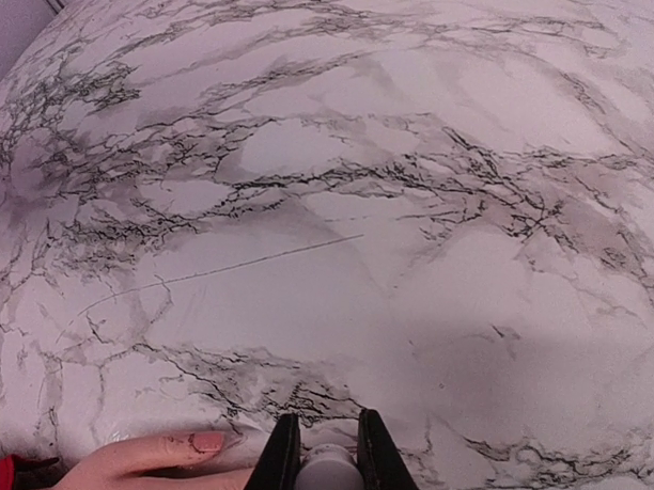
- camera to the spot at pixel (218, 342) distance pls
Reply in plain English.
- From the viewpoint of this photo, the spot at pixel (218, 342) is 17.4 centimeters away.
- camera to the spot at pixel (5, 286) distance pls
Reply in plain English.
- From the viewpoint of this photo, the spot at pixel (5, 286) is 23.2 centimeters away.
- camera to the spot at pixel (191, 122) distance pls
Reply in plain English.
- From the viewpoint of this photo, the spot at pixel (191, 122) is 24.4 centimeters away.
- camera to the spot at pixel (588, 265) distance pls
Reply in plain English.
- From the viewpoint of this photo, the spot at pixel (588, 265) is 14.8 centimeters away.
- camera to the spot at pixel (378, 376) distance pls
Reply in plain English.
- From the viewpoint of this photo, the spot at pixel (378, 376) is 15.2 centimeters away.
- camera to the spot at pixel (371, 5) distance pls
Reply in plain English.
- From the viewpoint of this photo, the spot at pixel (371, 5) is 26.1 centimeters away.
